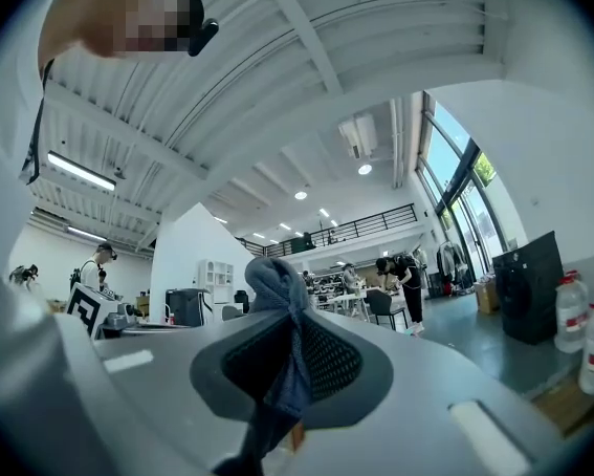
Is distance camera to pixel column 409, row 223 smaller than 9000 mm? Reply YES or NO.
YES
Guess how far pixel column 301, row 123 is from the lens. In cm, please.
134.2 cm from the camera.
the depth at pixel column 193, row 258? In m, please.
3.391 m from the camera.
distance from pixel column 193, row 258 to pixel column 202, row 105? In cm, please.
Estimated: 327.0 cm.
